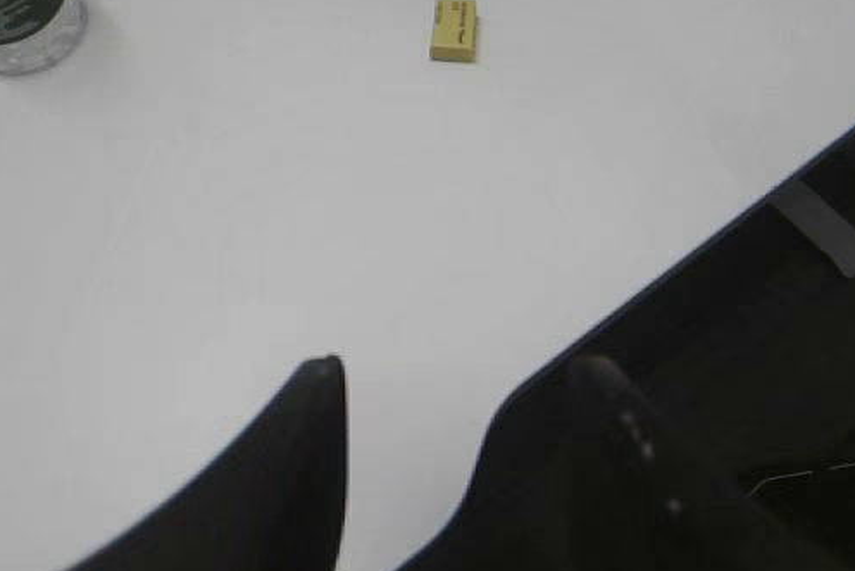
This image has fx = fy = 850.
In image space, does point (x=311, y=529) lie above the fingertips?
No.
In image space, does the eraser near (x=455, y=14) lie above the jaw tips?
Yes.
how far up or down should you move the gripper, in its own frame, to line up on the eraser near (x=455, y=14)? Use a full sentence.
In gripper coordinates, the vertical delta from the gripper's pointing axis to the eraser near (x=455, y=14) is 0.2 inches up.
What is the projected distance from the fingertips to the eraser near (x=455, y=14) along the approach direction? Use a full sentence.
Projected onto the approach axis, the distance from the fingertips to the eraser near (x=455, y=14) comes to 12.8 inches.
